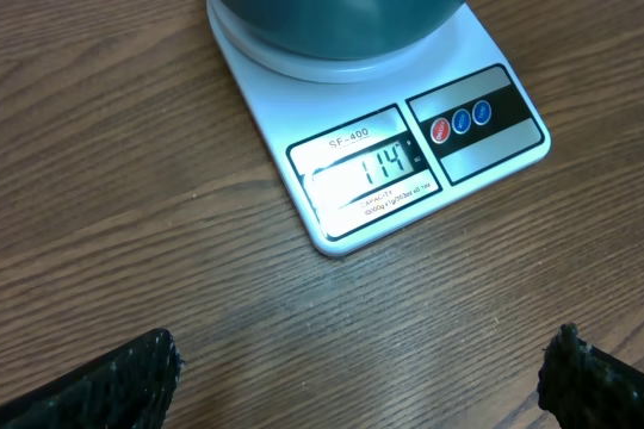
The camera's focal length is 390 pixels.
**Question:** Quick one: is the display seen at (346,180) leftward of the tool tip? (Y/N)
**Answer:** Y.

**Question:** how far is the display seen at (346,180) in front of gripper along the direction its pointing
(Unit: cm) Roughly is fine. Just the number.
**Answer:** 12

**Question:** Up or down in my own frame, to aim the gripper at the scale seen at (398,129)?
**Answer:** up

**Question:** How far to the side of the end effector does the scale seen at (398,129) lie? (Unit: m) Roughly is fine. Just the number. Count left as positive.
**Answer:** -0.02

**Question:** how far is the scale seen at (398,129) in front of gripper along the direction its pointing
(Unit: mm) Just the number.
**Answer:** 142

